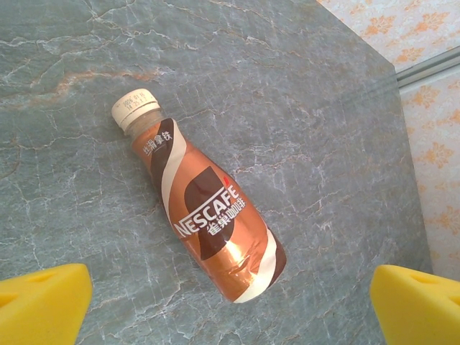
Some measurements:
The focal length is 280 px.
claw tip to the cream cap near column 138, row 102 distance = 14 cm
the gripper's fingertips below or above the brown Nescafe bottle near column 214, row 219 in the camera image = below
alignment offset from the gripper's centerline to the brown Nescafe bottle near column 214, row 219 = 1 cm to the left; 4 cm down
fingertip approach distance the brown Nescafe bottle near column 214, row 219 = 8 cm
